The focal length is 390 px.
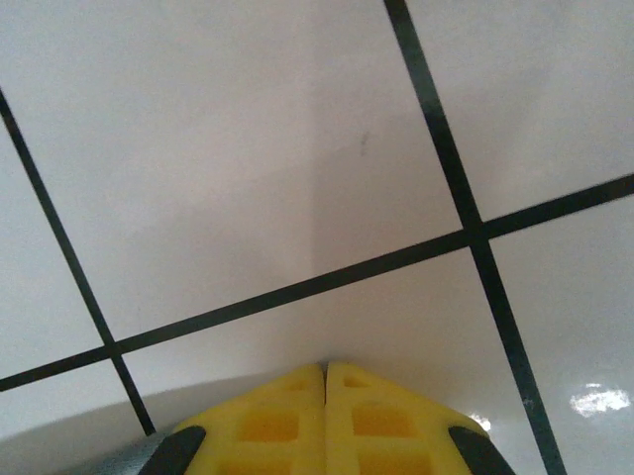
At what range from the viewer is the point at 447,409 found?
68mm

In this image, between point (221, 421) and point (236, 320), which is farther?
point (236, 320)

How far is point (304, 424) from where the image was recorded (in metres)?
0.065

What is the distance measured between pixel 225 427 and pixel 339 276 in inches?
1.56

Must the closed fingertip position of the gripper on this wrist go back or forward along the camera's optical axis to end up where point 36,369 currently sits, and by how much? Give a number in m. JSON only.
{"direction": "forward", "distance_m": 0.024}

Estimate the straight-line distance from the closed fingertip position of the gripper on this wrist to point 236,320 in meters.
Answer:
0.027

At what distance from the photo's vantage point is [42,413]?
11.9cm

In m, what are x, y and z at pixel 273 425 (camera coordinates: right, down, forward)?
(-0.008, 0.034, 0.071)

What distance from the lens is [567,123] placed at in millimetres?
73

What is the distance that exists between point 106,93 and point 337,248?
6.7 cm

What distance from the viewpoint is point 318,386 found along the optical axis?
0.079m

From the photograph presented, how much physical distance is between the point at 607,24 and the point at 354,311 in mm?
73

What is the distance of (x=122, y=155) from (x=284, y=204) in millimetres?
43

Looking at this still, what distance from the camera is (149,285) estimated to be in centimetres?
10.1

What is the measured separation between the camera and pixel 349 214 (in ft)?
0.282

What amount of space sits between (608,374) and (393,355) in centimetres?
4.4

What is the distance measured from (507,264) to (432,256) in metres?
0.015

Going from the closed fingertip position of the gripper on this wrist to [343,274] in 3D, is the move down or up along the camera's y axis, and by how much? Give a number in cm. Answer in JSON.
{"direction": "up", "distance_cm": 2.7}

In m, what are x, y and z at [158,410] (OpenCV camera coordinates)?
(-0.044, 0.047, 0.109)

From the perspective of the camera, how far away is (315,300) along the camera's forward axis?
0.301 feet

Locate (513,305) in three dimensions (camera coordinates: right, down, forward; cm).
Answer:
(4.1, 1.3, 8.2)

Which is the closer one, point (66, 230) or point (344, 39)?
point (344, 39)

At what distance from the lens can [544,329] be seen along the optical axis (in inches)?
3.21

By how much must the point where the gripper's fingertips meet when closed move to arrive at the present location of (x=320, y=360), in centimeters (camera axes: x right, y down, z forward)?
(-0.1, -0.6, 0.1)

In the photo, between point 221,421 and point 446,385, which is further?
point 446,385
